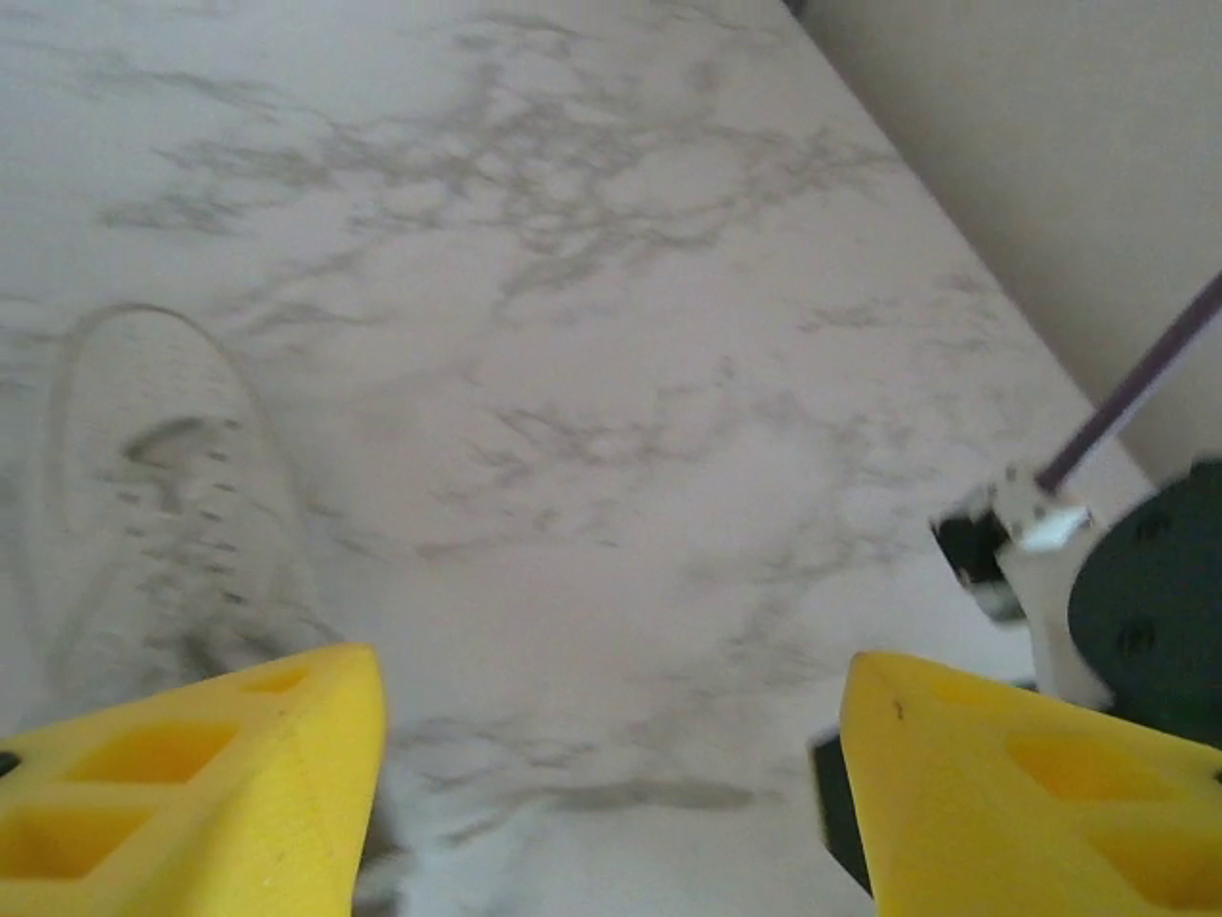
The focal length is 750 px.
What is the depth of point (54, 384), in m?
0.293
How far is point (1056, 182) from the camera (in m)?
0.560
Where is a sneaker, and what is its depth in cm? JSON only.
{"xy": [163, 497], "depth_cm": 25.0}
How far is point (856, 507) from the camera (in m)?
0.429
